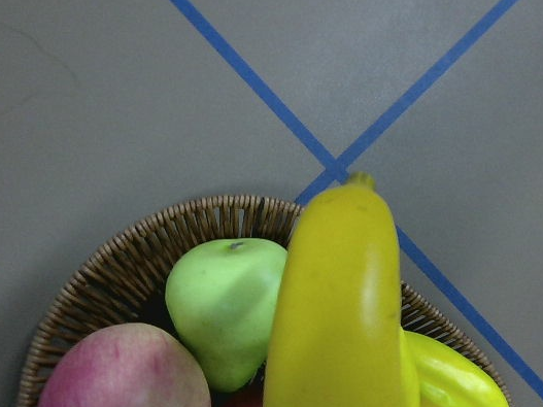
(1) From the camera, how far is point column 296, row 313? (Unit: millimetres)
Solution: 123
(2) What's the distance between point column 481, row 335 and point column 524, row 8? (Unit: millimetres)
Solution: 272
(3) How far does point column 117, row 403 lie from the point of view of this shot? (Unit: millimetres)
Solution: 212
